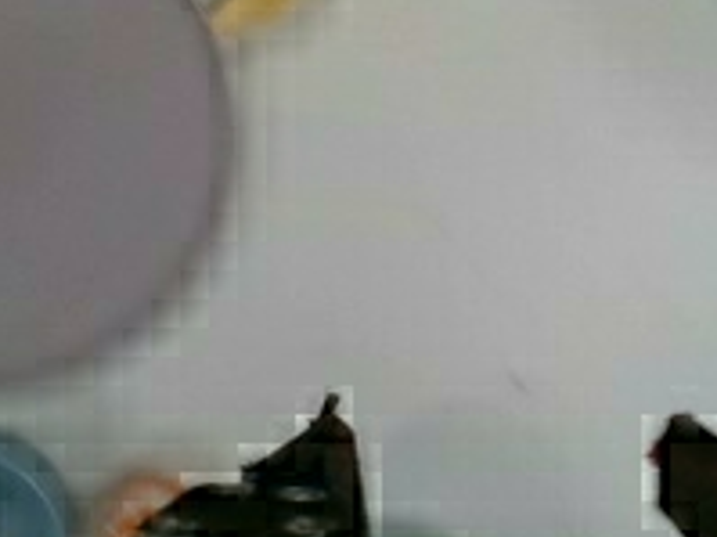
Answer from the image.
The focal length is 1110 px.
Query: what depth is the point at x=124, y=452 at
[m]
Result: ~0.54 metres
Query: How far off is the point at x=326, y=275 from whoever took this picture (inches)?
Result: ~21 inches
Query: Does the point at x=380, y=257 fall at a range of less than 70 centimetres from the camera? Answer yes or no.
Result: yes
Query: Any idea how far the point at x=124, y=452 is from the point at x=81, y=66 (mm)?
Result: ~185 millimetres
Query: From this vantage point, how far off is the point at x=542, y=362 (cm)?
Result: ~55 centimetres
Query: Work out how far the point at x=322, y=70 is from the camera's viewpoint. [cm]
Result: ~54 centimetres
